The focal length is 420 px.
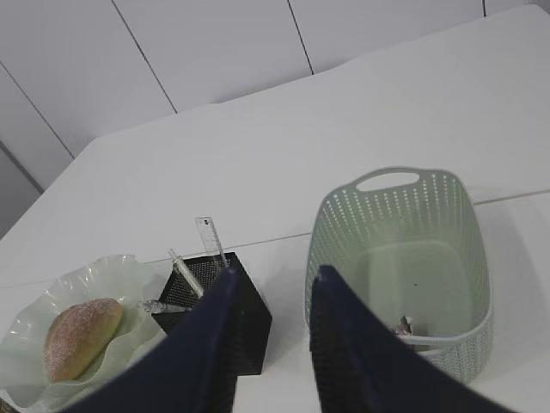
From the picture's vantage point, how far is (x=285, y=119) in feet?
2.973

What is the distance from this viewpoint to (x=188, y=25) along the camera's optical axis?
1035mm

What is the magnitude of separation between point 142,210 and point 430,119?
552mm

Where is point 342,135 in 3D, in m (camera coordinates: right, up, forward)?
(0.119, 0.098, 0.761)

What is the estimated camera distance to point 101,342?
531 mm

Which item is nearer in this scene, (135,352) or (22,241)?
(135,352)

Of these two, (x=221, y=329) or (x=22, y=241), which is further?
(x=22, y=241)

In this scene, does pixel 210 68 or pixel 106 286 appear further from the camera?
pixel 210 68

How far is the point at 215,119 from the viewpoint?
1062mm

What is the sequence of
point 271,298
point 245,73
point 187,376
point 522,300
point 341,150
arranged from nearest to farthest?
point 187,376
point 522,300
point 271,298
point 341,150
point 245,73

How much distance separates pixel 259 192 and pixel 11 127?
3.313 ft

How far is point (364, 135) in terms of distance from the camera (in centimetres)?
73.2

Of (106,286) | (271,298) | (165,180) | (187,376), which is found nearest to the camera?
(187,376)

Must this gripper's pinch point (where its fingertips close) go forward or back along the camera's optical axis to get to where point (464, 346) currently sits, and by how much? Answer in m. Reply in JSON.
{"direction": "forward", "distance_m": 0.177}

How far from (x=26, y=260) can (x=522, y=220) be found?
0.856 metres

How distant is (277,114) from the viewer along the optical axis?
940mm

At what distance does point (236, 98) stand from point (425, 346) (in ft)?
2.997

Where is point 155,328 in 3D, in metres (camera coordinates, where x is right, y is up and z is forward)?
(-0.153, -0.176, 0.540)

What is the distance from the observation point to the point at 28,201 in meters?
1.440

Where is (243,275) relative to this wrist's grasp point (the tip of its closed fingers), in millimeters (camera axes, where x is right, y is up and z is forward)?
(-34, -65, 323)

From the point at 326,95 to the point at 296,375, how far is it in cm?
63.9

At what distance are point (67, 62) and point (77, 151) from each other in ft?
0.994

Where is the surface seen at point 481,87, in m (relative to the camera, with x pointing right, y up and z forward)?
(0.344, 0.172, 0.713)

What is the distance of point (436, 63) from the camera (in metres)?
0.846

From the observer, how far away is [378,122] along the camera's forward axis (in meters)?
0.750

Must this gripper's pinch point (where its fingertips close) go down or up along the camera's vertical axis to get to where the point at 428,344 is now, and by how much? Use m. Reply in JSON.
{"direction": "down", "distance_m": 0.083}

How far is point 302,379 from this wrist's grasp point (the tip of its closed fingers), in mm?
338
